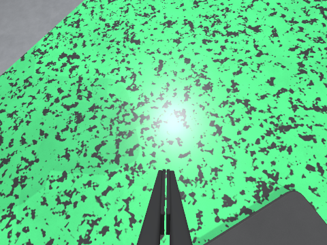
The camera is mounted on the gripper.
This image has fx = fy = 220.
range to the point at (226, 150):
24.5 centimeters.
the point at (14, 230) depth:
23.2 centimeters.
the point at (101, 78)-the point at (326, 177) closer to camera:
The point at (326, 177).
distance camera to the point at (196, 147):
25.0 centimeters.
distance from camera to the point at (92, 77):
31.2 centimeters.
estimated depth of the point at (191, 220):
21.7 centimeters.
the point at (326, 177) ↔ the point at (101, 78) distance:
28.8 centimeters.
